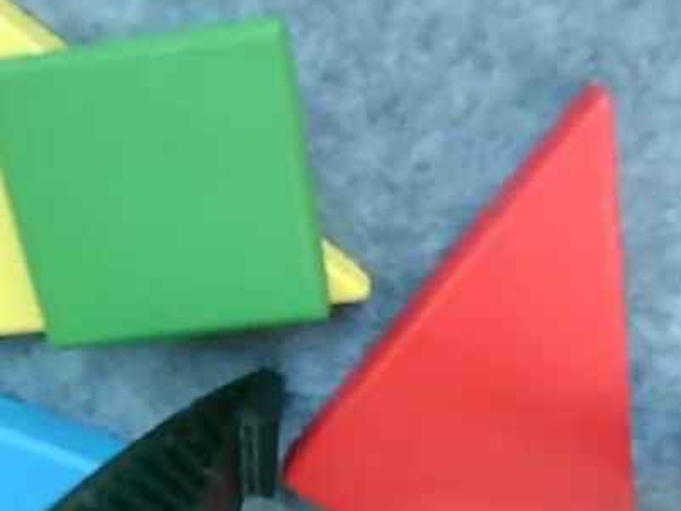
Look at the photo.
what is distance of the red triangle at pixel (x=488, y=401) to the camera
10.0 cm.
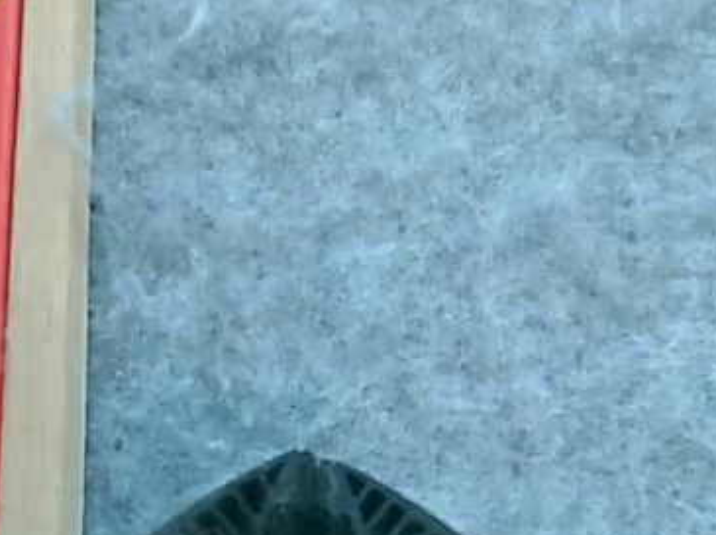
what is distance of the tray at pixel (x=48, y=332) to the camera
13.8 cm.
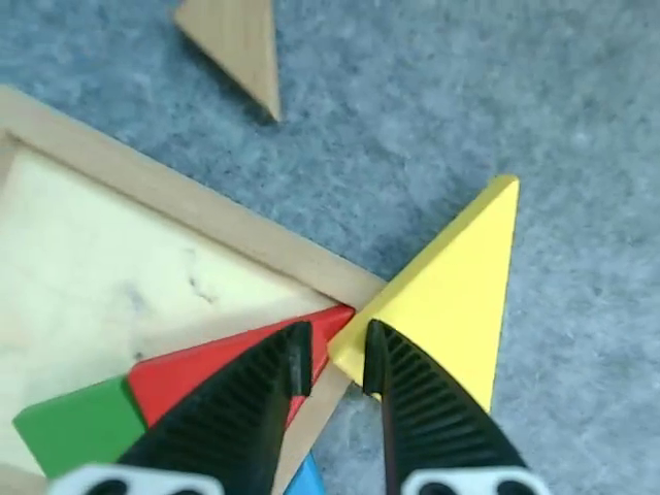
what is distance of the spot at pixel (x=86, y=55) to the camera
11.8 cm.
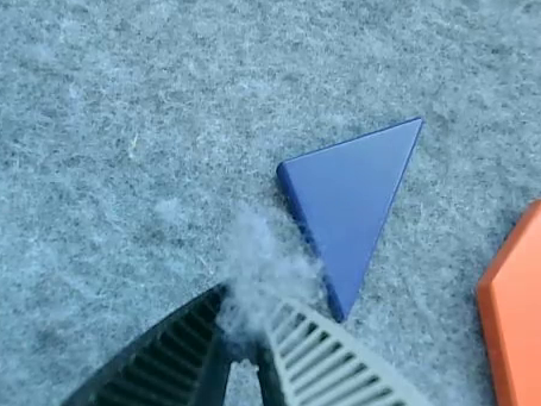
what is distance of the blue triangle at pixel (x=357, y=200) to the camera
14.6 cm.
